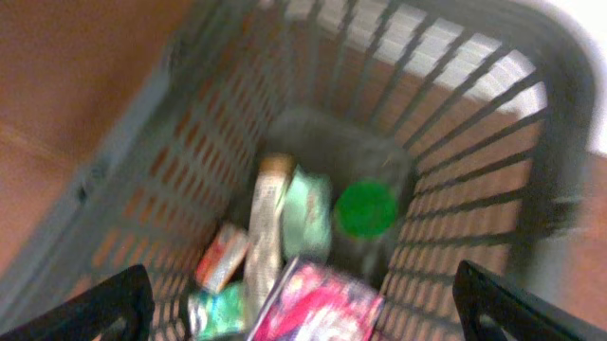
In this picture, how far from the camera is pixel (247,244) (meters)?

Depth: 0.393 m.

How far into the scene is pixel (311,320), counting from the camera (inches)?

I'd estimate 12.4 in.

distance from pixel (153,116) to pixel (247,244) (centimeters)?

The distance is about 22.1 cm.

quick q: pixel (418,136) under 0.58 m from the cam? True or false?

True.

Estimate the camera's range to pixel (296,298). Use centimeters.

31.8 cm, roughly.

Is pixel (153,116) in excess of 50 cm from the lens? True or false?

False.

